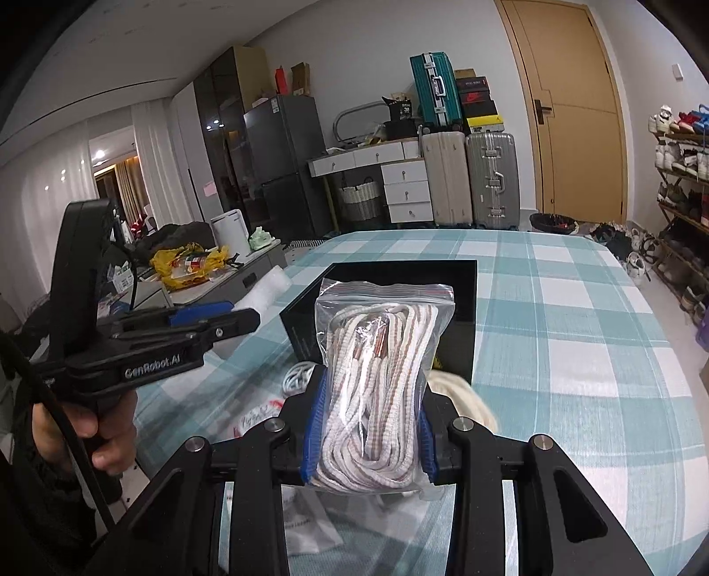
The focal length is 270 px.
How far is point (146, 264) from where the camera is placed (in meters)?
1.348

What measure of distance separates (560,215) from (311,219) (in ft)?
6.475

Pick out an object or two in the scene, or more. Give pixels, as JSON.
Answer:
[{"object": "black box", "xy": [461, 310]}]

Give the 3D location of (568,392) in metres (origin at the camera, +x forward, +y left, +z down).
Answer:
(0.184, -0.178, 0.076)

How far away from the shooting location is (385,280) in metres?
0.315

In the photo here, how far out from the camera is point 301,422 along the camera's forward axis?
0.267 ft

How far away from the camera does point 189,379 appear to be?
0.300 metres

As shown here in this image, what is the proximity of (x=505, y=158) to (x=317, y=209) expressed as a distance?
1645 millimetres

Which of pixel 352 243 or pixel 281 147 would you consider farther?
pixel 281 147

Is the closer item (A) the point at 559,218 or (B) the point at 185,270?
(B) the point at 185,270

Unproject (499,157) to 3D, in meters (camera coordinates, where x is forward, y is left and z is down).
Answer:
(1.436, -0.860, -0.982)

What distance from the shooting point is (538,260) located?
401mm

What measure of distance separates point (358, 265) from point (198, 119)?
11.178 ft

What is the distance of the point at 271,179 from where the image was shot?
2246 mm

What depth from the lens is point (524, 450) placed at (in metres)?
0.067

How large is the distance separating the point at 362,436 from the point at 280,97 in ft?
8.441

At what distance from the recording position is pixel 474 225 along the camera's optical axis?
1826 mm

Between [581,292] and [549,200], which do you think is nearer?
[581,292]
